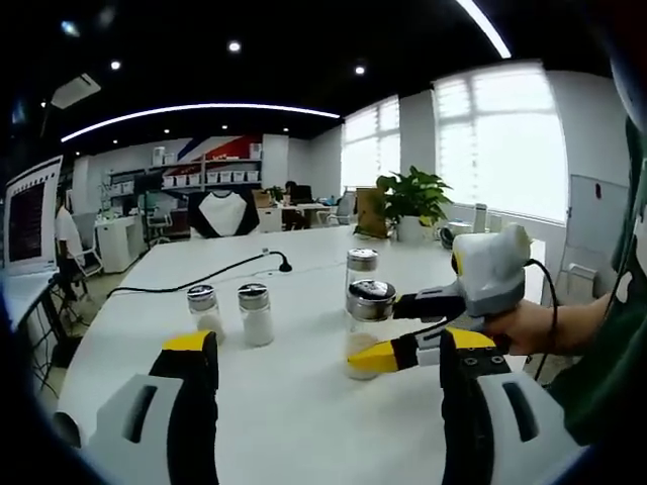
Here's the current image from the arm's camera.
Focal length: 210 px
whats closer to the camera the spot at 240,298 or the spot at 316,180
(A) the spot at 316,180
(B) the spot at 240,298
(B)
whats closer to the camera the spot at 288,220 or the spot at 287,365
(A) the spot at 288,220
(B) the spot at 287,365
(B)
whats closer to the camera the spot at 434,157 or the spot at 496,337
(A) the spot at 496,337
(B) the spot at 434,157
(A)
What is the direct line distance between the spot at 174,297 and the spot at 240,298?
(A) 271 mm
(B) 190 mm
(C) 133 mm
(A)
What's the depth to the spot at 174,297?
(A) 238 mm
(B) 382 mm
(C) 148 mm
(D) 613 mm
(B)
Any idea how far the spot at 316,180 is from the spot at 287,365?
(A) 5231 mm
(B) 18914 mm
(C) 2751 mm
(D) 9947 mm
(A)
